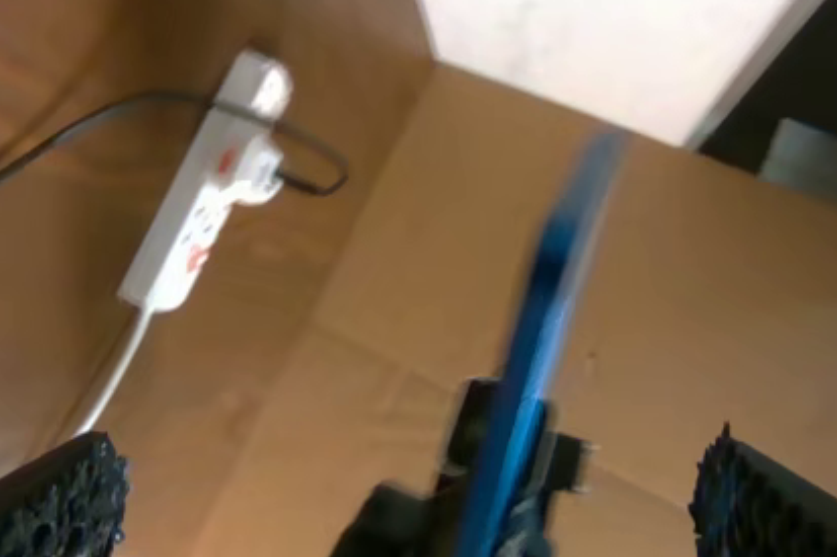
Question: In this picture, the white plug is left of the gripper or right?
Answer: left

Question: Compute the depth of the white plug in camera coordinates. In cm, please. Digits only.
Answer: 46.2

